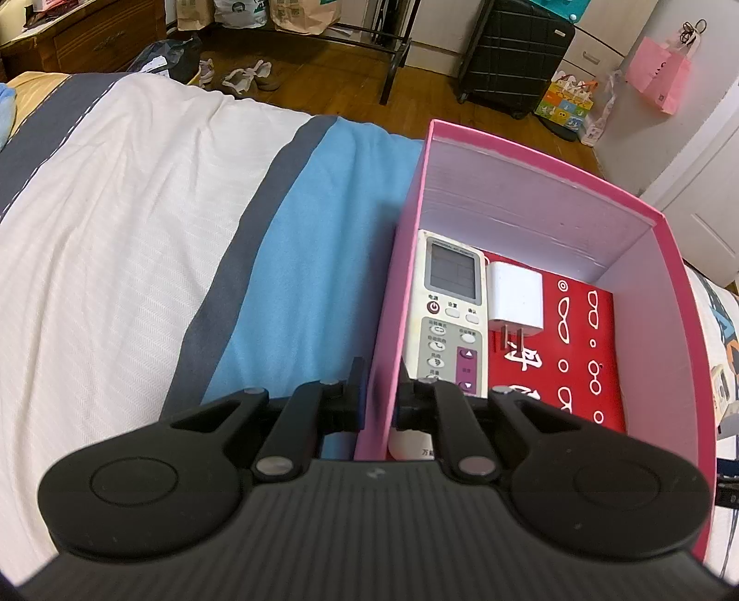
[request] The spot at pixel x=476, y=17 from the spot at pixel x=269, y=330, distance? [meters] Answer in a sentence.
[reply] In the real scene, the spot at pixel x=476, y=17 and the spot at pixel x=269, y=330 are separated by 1.547 m, point to point.
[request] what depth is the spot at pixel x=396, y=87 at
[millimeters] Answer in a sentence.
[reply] Relative to the camera, the spot at pixel x=396, y=87 sits at a depth of 1239 mm.
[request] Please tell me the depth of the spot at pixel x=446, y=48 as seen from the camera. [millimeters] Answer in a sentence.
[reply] The spot at pixel x=446, y=48 is at a depth of 1258 mm.
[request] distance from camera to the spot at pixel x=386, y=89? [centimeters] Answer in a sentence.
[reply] The distance between the lens and the spot at pixel x=386, y=89 is 109.4 cm.
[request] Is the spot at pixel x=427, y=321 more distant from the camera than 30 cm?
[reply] no
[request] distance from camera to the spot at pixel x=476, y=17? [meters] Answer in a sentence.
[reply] The spot at pixel x=476, y=17 has a depth from the camera of 1.081 m.
